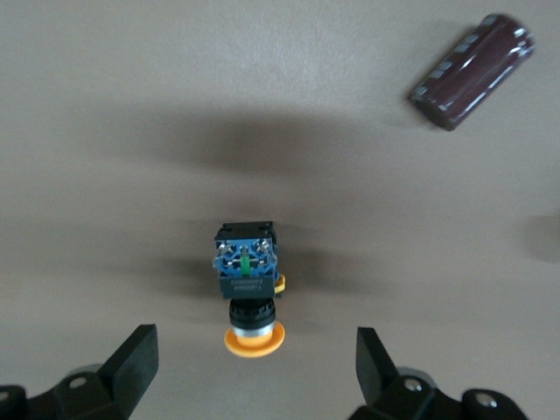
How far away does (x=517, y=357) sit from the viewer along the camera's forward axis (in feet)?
0.820

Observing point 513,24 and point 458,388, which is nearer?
point 513,24

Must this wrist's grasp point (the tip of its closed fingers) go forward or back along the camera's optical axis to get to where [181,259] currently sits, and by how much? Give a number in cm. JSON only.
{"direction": "forward", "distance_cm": 6.0}

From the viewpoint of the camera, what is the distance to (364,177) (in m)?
0.206

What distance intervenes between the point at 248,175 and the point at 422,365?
0.191 metres

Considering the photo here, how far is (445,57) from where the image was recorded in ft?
0.605

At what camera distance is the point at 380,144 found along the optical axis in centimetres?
20.0

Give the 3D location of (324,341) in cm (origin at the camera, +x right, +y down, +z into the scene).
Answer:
(3.0, 9.4, 24.4)

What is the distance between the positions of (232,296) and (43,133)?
0.146 metres

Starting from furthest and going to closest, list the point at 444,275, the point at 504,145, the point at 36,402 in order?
the point at 444,275 > the point at 504,145 > the point at 36,402

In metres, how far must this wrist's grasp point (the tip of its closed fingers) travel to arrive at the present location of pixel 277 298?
0.070

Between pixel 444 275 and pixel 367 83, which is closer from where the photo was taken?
pixel 367 83

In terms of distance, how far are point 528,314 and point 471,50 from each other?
188 millimetres

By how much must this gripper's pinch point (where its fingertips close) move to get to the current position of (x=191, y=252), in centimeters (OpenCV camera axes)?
(-4.9, -3.3, 5.8)

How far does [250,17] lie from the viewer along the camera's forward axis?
0.178m

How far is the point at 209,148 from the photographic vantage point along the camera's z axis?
0.200 m

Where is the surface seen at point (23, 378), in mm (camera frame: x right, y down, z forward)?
(-195, 126, 253)

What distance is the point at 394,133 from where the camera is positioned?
0.649 ft

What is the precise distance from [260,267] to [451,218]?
0.125 m

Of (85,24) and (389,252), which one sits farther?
(389,252)

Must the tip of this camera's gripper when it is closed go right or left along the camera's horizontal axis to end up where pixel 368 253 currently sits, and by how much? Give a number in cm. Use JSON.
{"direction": "right", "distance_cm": 6.8}

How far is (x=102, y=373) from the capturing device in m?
0.113

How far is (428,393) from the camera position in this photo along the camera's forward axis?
0.331 feet

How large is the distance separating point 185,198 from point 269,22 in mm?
111

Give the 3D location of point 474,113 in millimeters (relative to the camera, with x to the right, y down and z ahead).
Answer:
(111, -57, 194)

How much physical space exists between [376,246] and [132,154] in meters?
0.162

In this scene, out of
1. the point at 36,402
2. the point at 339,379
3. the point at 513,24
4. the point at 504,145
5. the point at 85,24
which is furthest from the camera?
the point at 339,379
